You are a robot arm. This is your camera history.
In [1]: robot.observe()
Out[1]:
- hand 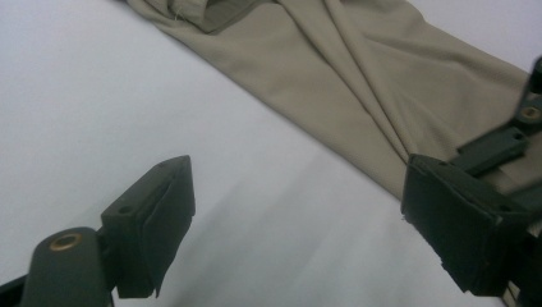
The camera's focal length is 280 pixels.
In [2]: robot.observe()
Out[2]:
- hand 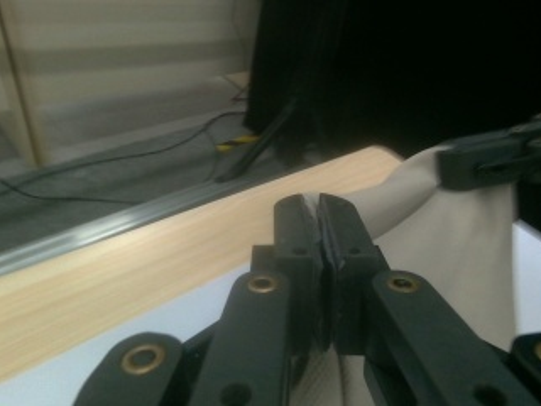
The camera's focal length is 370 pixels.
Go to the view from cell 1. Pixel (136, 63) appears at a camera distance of 17 cm.
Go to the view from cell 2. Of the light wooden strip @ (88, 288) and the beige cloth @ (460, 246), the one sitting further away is the light wooden strip.
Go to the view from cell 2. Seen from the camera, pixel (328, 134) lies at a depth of 150 cm.
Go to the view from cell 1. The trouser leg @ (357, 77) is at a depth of 18 cm.
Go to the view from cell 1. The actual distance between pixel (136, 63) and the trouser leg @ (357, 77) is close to 14 cm.
